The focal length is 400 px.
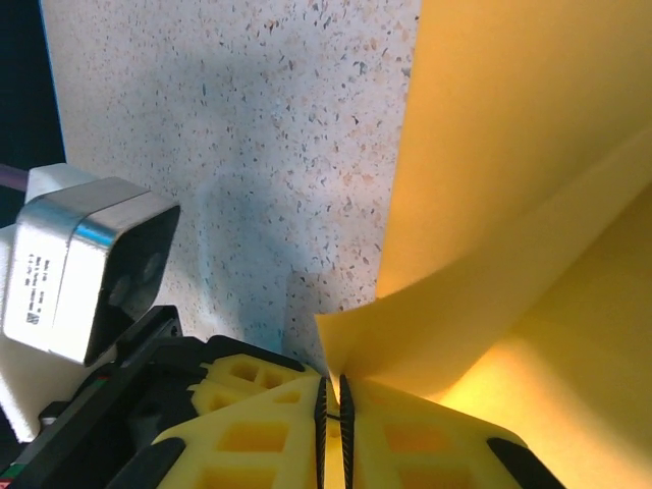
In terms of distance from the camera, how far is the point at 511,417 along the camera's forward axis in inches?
3.88

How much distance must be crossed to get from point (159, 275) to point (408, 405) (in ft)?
0.316

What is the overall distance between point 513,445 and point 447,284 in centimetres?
4.9

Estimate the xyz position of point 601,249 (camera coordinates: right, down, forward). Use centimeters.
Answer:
(5.5, 0.0, 7.9)

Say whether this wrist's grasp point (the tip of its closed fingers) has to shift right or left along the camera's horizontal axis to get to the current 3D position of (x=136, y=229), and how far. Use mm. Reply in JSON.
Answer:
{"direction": "left", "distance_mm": 50}

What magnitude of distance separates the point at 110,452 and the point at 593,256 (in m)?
0.137

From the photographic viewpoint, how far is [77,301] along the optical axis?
96mm

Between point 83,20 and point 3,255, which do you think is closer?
point 3,255

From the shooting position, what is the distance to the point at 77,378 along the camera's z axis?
0.132m

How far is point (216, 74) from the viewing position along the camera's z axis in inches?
7.33

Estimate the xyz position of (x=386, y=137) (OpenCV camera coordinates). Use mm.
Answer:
(18, -33, 119)

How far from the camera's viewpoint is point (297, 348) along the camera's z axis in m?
0.174

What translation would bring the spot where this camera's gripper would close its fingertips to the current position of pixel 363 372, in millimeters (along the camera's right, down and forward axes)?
(8, -1, 15)

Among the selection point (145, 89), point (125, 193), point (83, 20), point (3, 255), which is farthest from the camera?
point (83, 20)

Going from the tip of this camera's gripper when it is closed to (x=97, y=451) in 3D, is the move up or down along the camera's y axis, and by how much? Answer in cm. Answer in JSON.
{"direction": "down", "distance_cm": 2.3}

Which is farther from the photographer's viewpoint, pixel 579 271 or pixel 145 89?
pixel 145 89

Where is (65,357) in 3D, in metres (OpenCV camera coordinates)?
(-0.067, 0.028, 0.101)

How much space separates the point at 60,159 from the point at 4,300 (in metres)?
0.536

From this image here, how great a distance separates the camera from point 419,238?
11.5 cm

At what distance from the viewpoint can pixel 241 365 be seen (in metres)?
0.149

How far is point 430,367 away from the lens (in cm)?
11.1

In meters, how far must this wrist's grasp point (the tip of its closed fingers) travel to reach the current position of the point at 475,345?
0.039

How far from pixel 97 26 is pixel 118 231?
306 mm

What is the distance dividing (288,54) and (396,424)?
13.0cm

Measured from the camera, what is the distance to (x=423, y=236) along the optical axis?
4.47 inches

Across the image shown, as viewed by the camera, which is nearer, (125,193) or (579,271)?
(579,271)

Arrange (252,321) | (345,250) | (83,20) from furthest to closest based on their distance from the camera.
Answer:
(83,20)
(252,321)
(345,250)
